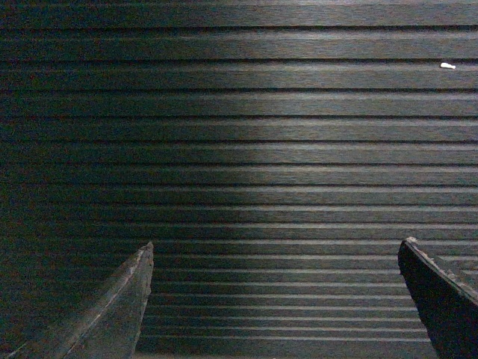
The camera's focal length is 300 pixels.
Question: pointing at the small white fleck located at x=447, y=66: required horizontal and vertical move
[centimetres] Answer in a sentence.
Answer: Shift it 14.8 centimeters to the right and 3.3 centimeters up.

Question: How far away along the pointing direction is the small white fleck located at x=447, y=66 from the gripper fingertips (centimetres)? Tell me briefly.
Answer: Roughly 17.8 centimeters ahead of the tips.

